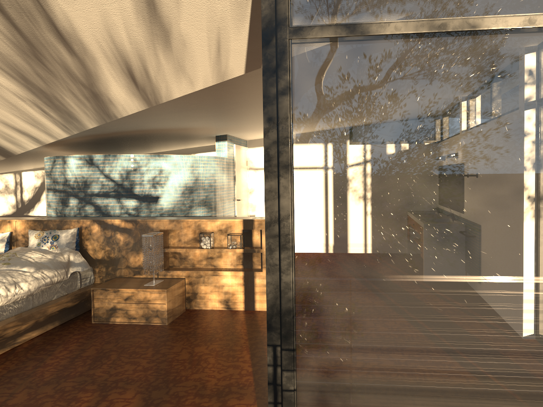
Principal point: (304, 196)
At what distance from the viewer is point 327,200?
1.94m

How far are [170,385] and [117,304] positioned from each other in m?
1.68

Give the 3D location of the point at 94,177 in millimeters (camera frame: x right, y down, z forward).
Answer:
(-2673, -245, 5976)

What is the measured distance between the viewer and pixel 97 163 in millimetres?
5966

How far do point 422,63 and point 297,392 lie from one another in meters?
1.46

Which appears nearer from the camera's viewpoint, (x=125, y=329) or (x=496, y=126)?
(x=496, y=126)

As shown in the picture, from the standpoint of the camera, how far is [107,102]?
4432mm

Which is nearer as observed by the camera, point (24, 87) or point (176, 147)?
point (24, 87)

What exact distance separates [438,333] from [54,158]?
5.88m

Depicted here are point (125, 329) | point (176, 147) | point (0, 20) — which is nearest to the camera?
point (0, 20)

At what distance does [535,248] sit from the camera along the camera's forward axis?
1.85 m

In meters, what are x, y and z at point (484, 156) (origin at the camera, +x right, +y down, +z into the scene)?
(0.72, -0.16, 1.86)

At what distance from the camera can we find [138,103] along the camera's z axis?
4464mm

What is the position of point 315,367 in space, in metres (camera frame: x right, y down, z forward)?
(0.05, 0.72, 1.98)

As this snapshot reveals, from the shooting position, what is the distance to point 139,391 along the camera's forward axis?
3.12 meters

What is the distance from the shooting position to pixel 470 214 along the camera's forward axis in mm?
1872

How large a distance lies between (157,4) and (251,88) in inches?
64.8

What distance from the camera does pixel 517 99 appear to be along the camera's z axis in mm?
1832

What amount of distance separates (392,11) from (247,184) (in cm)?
700

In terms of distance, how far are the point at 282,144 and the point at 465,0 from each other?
920mm

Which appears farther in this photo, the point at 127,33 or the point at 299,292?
the point at 127,33

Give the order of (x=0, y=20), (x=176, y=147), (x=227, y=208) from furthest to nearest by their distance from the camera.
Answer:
(x=176, y=147) > (x=227, y=208) > (x=0, y=20)

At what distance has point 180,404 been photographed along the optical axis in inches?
116
